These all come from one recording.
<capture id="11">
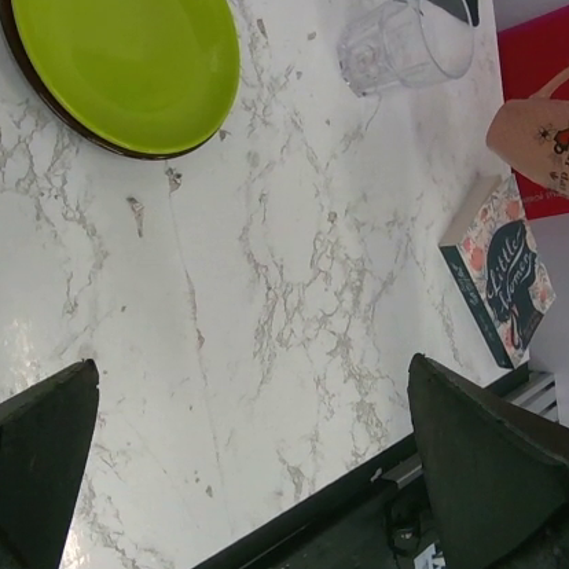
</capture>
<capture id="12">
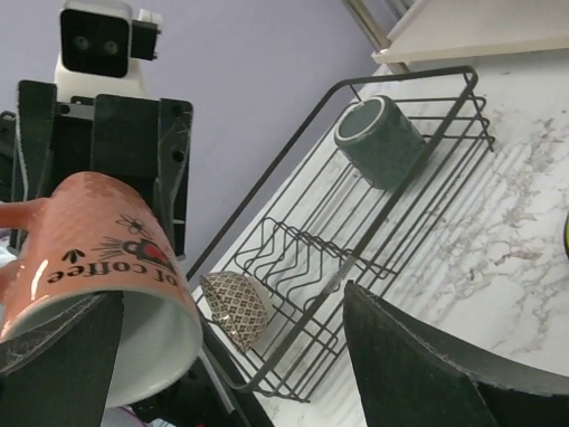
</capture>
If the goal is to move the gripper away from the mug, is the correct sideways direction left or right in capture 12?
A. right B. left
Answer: A
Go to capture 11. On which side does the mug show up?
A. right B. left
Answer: A
